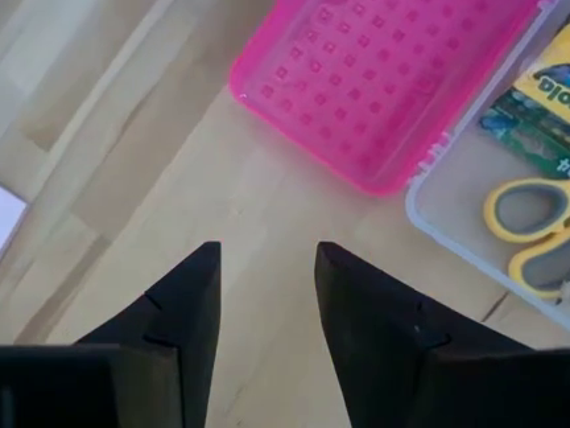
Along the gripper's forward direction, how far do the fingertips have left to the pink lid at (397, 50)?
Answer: Approx. 8.7 inches.
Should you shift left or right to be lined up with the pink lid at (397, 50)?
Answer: That's right.
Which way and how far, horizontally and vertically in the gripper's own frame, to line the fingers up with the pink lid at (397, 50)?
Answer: Move 4.3 inches right and 1.9 inches up.
